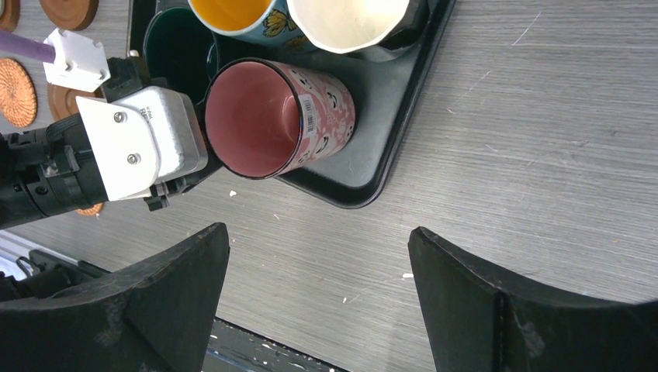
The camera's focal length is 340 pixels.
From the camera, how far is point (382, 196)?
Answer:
340mm.
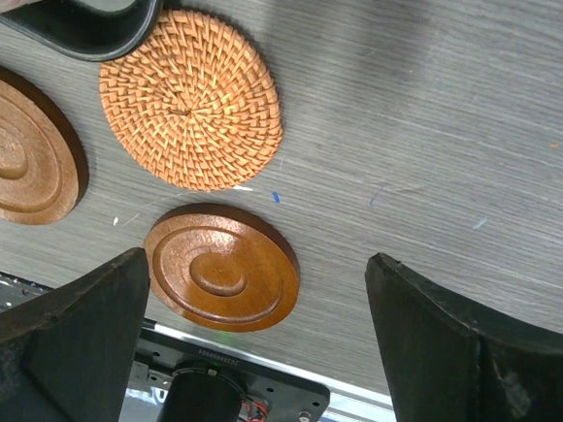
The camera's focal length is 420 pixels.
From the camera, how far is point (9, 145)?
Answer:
253mm.
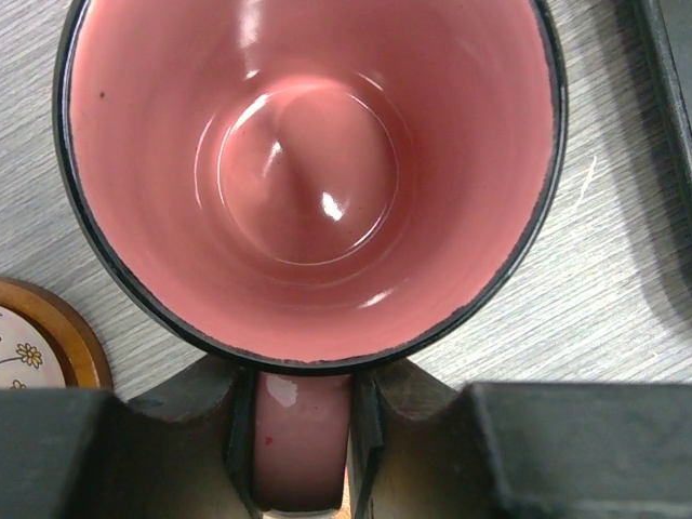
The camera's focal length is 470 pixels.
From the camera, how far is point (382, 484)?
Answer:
64mm.
